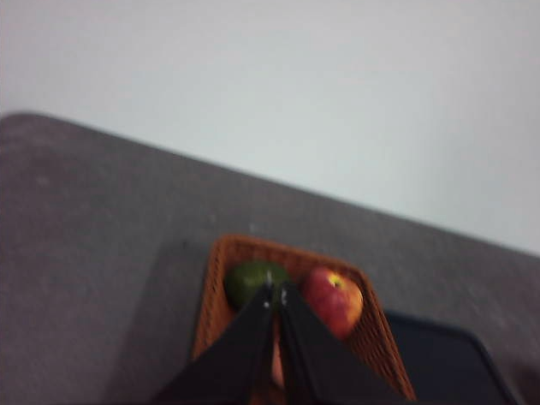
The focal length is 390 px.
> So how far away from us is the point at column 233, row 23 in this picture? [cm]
65.2
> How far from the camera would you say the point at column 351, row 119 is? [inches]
29.0
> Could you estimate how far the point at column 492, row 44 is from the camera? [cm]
67.0
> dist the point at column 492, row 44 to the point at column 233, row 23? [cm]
45.0
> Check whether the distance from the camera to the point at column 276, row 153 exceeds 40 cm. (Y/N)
Y
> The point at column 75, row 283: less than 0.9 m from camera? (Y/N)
Y
